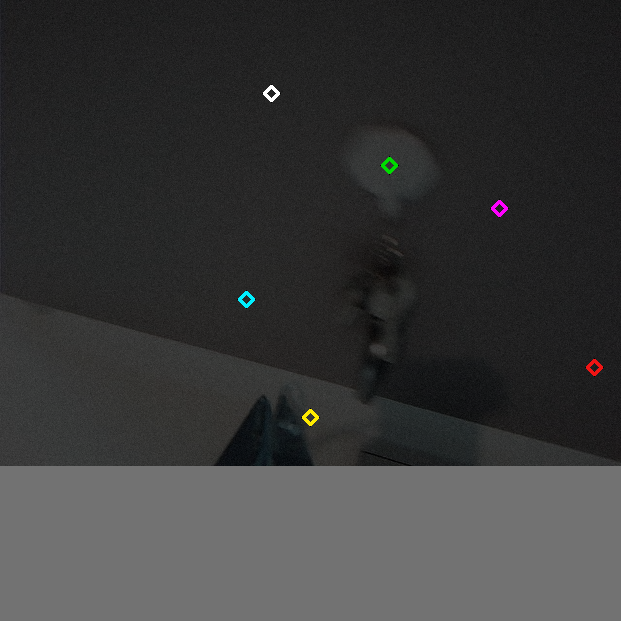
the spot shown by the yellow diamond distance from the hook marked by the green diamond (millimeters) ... 261
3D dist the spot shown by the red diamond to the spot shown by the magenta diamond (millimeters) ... 125
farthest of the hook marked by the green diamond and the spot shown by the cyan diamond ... spot shown by the cyan diamond
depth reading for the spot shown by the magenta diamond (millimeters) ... 163
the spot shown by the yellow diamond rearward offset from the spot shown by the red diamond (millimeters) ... 128
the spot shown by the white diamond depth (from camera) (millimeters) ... 153
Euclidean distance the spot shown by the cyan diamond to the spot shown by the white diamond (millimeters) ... 156
